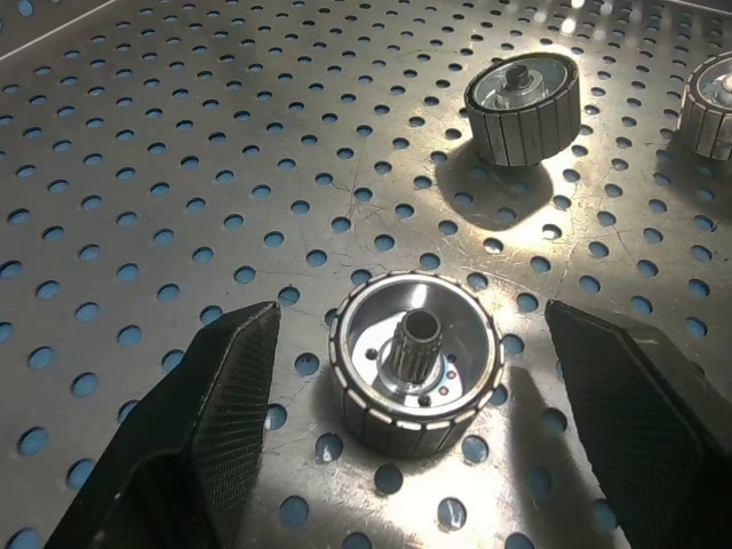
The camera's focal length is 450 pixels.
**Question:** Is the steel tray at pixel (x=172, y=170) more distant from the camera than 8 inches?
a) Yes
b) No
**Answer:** b)

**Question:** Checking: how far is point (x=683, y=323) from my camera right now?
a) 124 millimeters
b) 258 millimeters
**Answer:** a)

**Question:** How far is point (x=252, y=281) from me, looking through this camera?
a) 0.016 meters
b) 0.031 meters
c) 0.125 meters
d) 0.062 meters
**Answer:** c)

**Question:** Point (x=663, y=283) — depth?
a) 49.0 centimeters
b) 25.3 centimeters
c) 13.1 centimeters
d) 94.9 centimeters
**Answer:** c)

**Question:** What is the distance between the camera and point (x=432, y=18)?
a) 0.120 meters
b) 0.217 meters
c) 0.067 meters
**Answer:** b)

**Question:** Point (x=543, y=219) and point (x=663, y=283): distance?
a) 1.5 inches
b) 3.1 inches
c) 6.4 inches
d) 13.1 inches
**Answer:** a)

